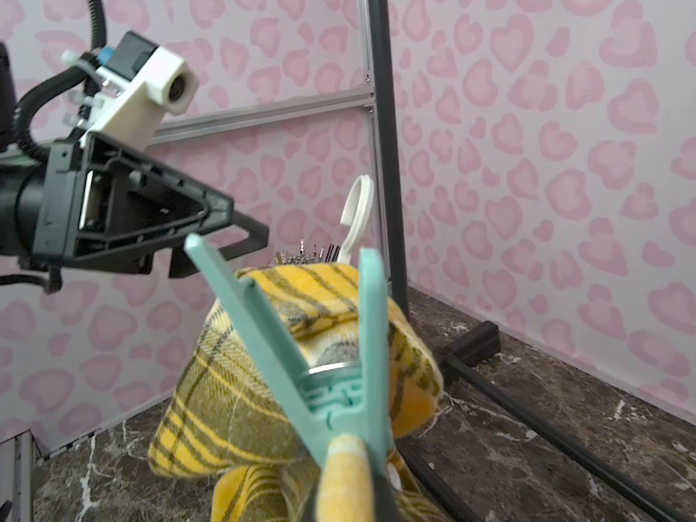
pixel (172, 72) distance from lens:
0.26 m
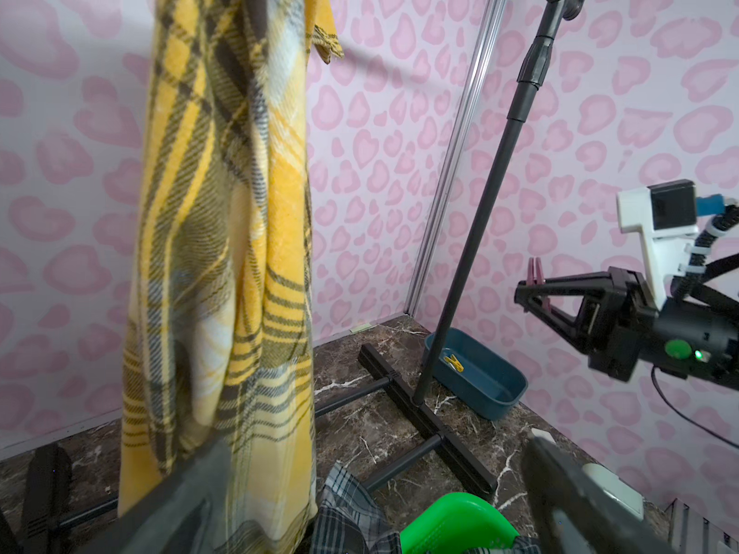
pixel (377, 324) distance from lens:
0.93 m
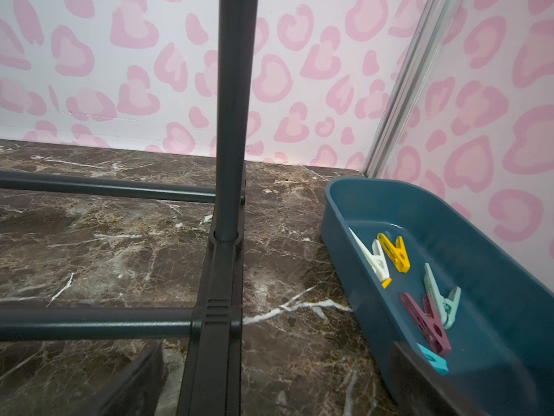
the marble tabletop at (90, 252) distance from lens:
0.23 m
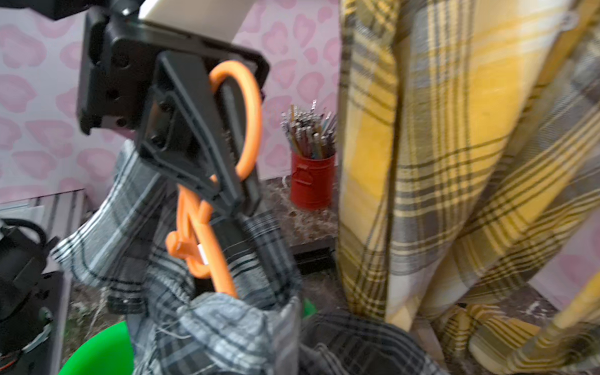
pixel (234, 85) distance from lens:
0.18 m
